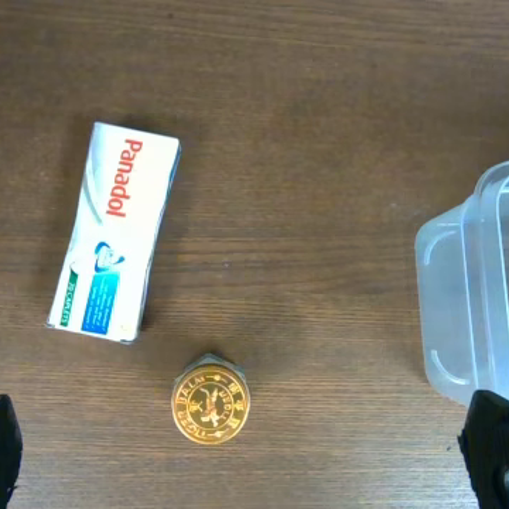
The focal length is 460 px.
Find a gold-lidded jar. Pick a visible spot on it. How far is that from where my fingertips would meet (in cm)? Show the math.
Where the fingertips would meet: pixel (241, 418), depth ~ 9.5 cm
Gold-lidded jar: pixel (211, 396), depth ~ 23.0 cm
Ahead = object depth - fingertip depth = 23.0 - 9.5 = 13.5 cm
Right of the fingertips ~ -1.6 cm
Down from the fingertips ~ 3.7 cm
Straight-line distance = sqrt(ahead**2 + right**2 + down**2) = sqrt(13.5**2 + (-1.6)**2 + 3.7**2) = 14.1 cm
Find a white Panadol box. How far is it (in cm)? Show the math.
Pixel: (133, 156)
Edge pixels: (91, 333), (138, 132)
Size in pixels = sqrt((138 - 91)**2 + (333 - 132)**2) = 206 px
Physical size ~ 11.8 cm
Distance from the camera = focal length * physical size / size in pixels = 460 * 11.8 / 206 = 26.3 cm
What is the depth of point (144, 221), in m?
0.261
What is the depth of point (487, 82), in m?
0.320
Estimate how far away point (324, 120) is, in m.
0.309
